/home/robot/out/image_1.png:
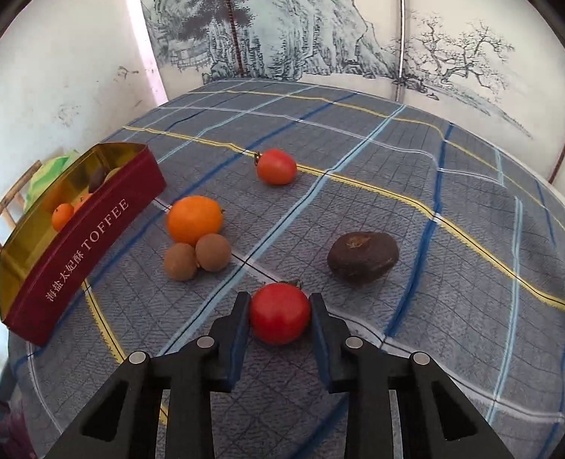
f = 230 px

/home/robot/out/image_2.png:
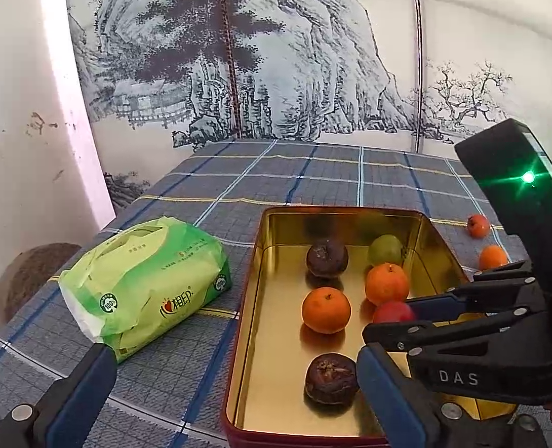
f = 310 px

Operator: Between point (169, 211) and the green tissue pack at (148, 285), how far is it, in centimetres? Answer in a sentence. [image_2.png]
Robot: distance from the green tissue pack at (148, 285) to point (169, 211) is roughly 23.6cm
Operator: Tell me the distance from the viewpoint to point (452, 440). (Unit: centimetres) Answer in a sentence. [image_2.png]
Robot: Point (452, 440) is at a depth of 5.3cm.
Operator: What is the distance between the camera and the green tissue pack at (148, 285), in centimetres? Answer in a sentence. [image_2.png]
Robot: The green tissue pack at (148, 285) is at a depth of 21.8cm.
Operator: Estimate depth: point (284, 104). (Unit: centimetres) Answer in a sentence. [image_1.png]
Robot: The depth of point (284, 104) is 36.1cm.
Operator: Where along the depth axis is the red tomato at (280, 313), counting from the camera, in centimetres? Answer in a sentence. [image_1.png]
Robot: The estimated depth of the red tomato at (280, 313) from the camera is 10.0cm.
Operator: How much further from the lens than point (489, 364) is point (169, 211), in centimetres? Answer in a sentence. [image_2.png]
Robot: Seen from the camera, point (169, 211) lies further off than point (489, 364) by about 35.1cm.
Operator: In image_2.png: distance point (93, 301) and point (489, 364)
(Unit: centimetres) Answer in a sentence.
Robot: Measured point to point, point (93, 301) and point (489, 364) are 25.2cm apart.
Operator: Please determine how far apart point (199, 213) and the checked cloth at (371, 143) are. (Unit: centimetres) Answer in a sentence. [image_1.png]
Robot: The Euclidean distance from point (199, 213) to the checked cloth at (371, 143) measures 21.5cm.
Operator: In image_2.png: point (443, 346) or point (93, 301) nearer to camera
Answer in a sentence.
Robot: Comparing point (443, 346) and point (93, 301), the smaller distance from the camera belongs to point (443, 346).
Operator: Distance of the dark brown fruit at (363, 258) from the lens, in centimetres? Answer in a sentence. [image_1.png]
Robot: In camera coordinates, the dark brown fruit at (363, 258) has a depth of 11.4cm.
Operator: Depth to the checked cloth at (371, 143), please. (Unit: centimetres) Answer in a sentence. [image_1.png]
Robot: Relative to the camera, the checked cloth at (371, 143) sits at a depth of 25.0cm.
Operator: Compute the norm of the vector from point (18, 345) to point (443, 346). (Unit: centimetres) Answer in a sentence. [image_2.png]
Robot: The direct distance between point (18, 345) and point (443, 346) works out to 34.2cm.
